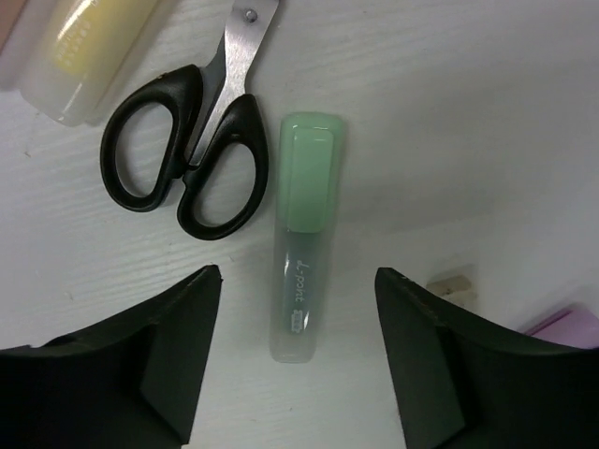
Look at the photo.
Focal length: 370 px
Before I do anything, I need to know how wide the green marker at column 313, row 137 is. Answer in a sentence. I'd estimate 2.5 centimetres.
